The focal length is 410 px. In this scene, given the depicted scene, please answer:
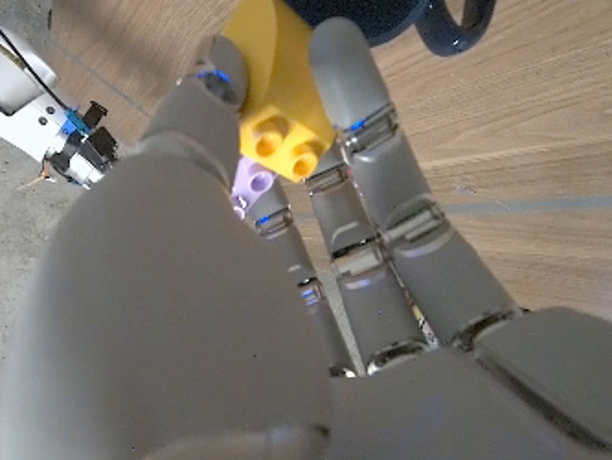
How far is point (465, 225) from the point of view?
0.543m

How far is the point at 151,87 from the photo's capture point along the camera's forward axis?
0.581 m

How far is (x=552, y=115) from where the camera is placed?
34.6 centimetres

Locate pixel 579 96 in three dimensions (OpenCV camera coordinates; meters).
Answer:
(0.177, -0.079, 0.325)

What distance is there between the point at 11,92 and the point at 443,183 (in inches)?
17.59

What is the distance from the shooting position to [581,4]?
0.273 meters

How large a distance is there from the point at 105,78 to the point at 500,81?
0.549 meters

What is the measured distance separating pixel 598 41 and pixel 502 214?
222 mm

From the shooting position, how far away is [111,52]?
0.542 metres

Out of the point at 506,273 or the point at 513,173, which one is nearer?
the point at 513,173

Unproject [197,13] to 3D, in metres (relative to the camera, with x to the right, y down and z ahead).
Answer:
(-0.108, -0.191, 0.405)

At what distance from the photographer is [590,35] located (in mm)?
285

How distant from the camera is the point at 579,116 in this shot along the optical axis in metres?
0.339

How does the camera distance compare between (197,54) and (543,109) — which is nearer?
(543,109)

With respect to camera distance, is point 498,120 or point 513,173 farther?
point 513,173

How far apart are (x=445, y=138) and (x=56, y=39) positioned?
555 mm

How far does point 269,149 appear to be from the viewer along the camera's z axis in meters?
0.130
